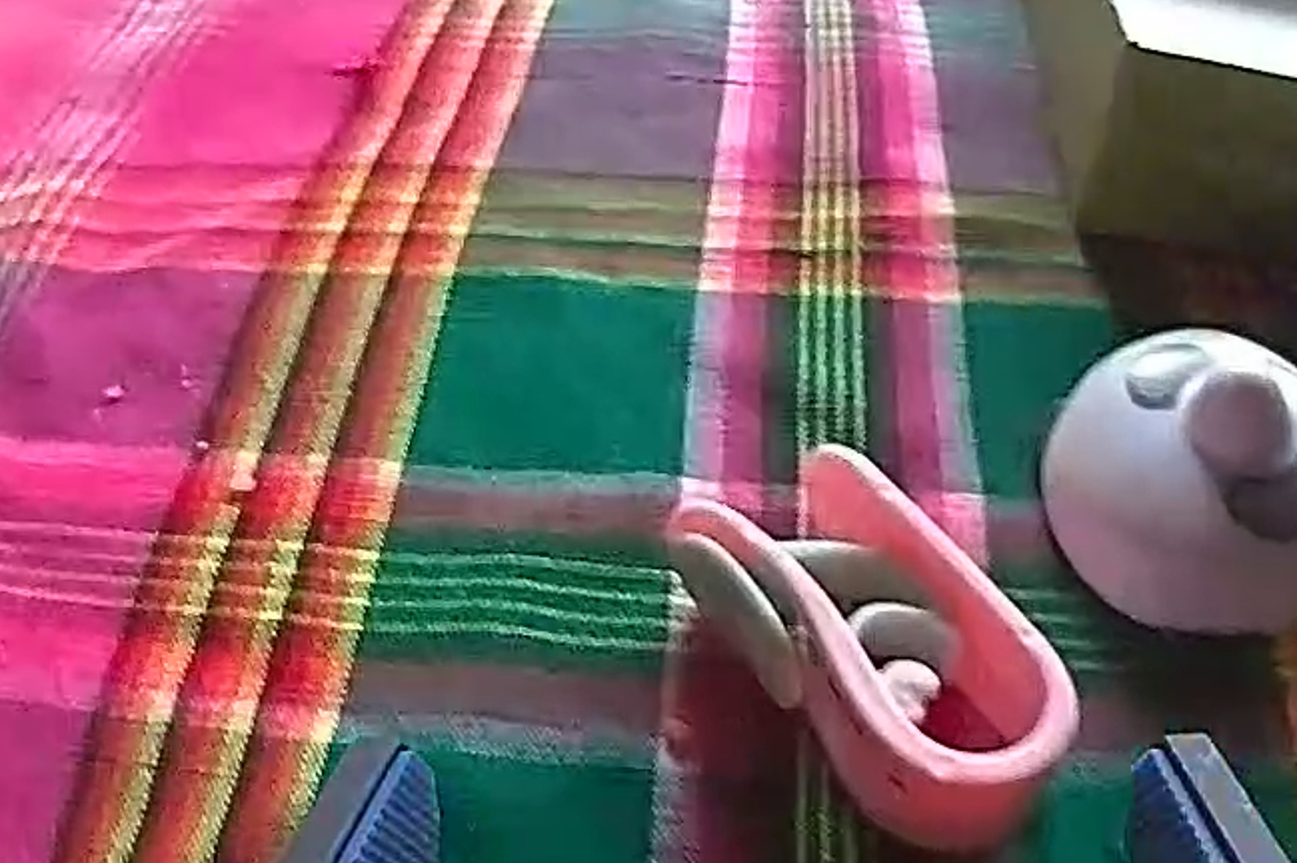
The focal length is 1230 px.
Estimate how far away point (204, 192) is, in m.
0.189
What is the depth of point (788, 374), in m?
0.171
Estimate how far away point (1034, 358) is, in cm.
17.6
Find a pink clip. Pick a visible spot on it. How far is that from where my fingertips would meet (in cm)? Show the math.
Where the fingertips would meet: pixel (777, 760), depth ≈ 13.1 cm
Pink clip: pixel (862, 618), depth ≈ 12.8 cm
Ahead = object depth − fingertip depth = 12.8 − 13.1 = -0.3 cm
Right of the fingertips ≈ 0.9 cm
Down from the fingertips ≈ -1.6 cm
Distance = √(ahead² + right² + down²) = √((-0.3)² + 0.9² + (-1.6)²) = 1.9 cm
